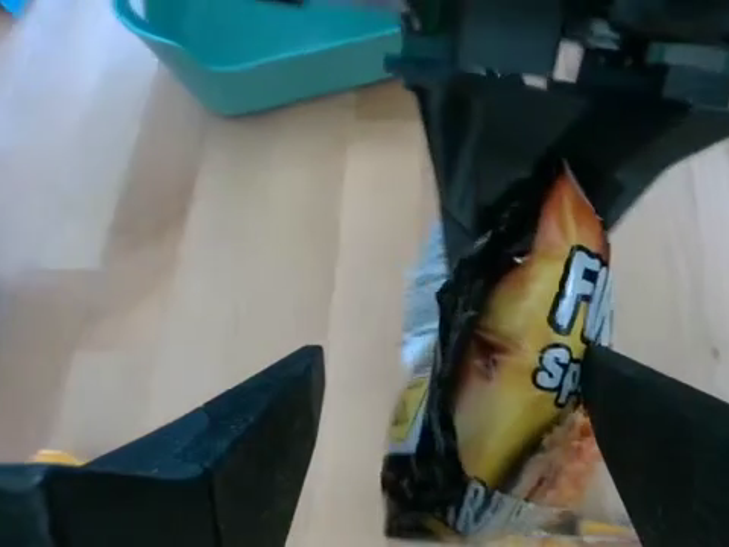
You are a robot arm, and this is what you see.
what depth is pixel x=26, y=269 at Pixel x=26, y=269 sits about 30 centimetres away.
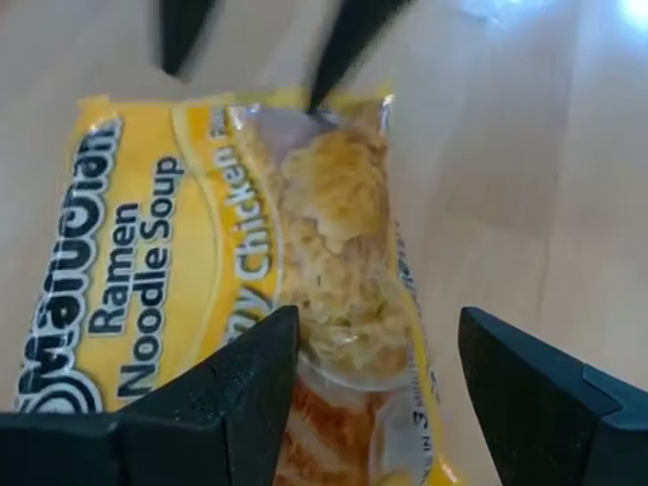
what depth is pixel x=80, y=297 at Pixel x=80, y=297 sits about 13 centimetres away.
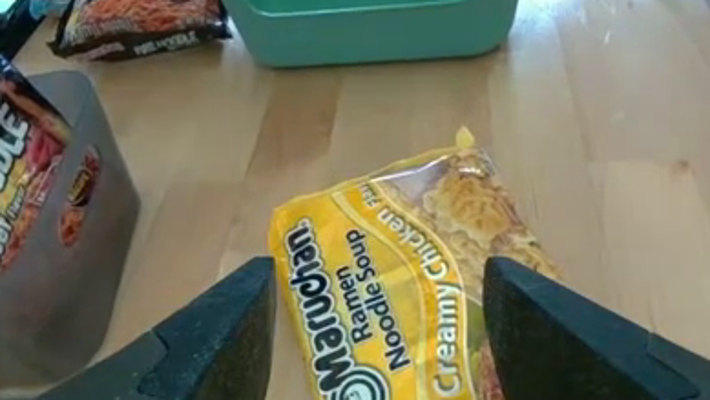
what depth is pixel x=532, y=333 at Pixel x=532, y=333 sits about 9 centimetres away.
